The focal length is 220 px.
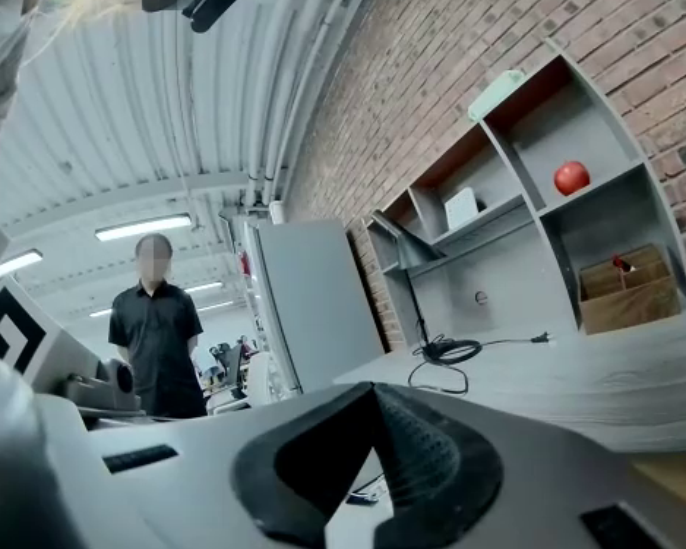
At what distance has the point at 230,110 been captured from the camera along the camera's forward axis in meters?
1.700

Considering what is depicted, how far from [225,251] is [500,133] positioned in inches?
177.23

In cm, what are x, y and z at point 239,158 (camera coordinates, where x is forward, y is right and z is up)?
(235.1, -125.7, 135.1)

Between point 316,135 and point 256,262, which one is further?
point 316,135

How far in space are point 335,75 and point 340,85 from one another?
0.127 meters

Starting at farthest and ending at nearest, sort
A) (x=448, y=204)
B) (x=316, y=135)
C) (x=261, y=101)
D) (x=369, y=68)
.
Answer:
1. (x=316, y=135)
2. (x=261, y=101)
3. (x=369, y=68)
4. (x=448, y=204)

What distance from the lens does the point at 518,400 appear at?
0.778 ft

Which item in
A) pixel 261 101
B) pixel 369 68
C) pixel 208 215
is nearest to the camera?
pixel 369 68

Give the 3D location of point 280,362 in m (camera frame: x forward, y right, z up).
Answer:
(0.991, -0.300, -0.409)

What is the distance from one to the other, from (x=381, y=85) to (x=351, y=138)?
1.182ft

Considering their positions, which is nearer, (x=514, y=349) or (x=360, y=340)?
(x=514, y=349)

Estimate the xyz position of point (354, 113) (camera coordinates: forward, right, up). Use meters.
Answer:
(1.097, 0.045, 0.926)

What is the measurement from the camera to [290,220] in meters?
2.678

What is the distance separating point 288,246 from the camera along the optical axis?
1.157 meters

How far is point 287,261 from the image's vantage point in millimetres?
1130

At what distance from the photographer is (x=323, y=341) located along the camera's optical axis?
107.6 centimetres

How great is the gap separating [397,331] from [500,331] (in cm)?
64.3

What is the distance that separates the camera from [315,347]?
105.3 cm

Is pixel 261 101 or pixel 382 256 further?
pixel 261 101

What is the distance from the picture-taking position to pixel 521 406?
221 mm

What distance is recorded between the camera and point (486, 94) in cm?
38.7

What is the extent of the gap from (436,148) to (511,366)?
0.747m

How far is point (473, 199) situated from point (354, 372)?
0.704 m
